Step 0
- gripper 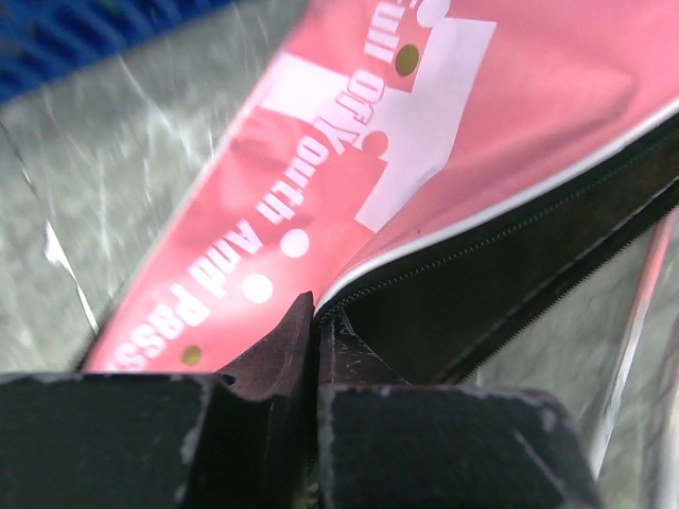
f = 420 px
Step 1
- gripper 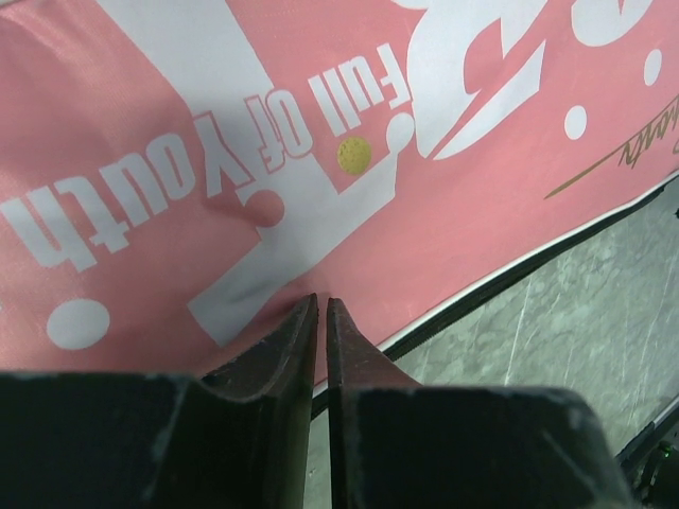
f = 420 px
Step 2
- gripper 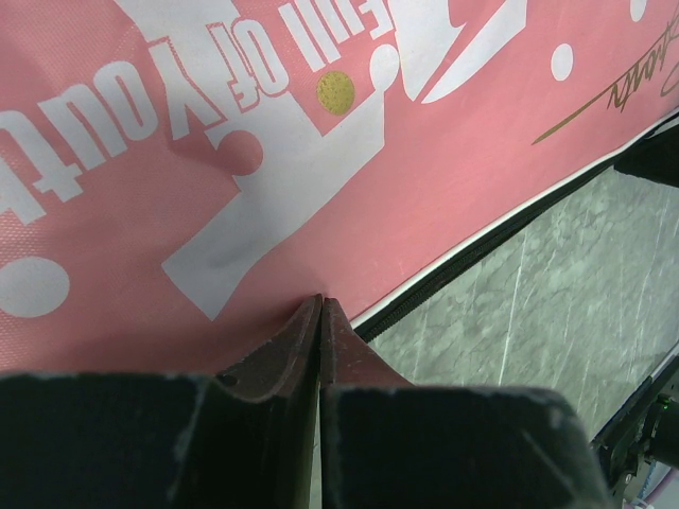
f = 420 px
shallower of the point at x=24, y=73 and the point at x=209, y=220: point at x=24, y=73
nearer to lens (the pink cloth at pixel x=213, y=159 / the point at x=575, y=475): point at x=575, y=475
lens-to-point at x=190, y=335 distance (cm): 12
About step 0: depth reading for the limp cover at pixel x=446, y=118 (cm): 18
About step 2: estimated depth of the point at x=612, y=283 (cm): 33
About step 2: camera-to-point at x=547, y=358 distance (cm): 28
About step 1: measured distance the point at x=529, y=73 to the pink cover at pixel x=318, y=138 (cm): 11
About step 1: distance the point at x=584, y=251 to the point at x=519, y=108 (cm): 15
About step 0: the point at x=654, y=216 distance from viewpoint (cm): 19
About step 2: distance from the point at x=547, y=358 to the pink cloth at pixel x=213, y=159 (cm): 27
